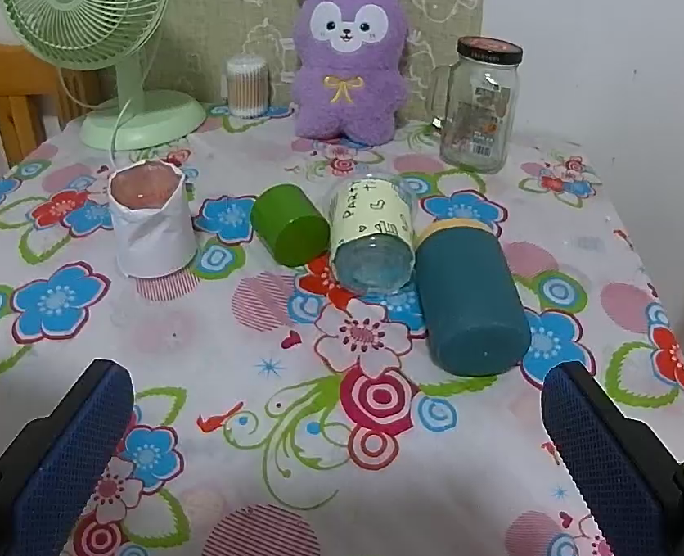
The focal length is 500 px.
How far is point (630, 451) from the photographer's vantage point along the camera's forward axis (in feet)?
0.251

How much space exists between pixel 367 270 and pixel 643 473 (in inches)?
11.77

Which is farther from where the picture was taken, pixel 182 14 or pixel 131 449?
pixel 182 14

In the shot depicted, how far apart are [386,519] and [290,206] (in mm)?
238

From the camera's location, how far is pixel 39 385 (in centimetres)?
29.0

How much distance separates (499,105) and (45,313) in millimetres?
471

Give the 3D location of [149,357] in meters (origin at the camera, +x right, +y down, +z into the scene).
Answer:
(-0.129, 0.055, 0.319)

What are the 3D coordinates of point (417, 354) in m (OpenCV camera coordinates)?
(0.050, 0.051, 0.333)

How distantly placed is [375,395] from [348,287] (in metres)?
0.100

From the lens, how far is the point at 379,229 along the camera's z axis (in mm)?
342

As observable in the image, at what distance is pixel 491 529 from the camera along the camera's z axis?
9.29 inches

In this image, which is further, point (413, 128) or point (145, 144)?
point (413, 128)

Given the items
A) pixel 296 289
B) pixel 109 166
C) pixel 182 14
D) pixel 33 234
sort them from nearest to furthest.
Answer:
1. pixel 296 289
2. pixel 33 234
3. pixel 109 166
4. pixel 182 14

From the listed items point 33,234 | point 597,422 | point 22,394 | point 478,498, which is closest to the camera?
point 597,422

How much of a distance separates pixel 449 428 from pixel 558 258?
0.215 m

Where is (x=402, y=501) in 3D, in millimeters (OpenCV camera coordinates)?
(32, 120, 250)

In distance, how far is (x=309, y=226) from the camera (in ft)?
1.260

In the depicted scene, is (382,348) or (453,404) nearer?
(453,404)

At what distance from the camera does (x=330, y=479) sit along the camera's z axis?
0.852 feet

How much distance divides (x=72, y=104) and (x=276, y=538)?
705mm

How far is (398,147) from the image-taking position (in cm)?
58.4

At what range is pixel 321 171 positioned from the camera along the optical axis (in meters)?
0.530

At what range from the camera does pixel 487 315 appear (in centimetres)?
29.5
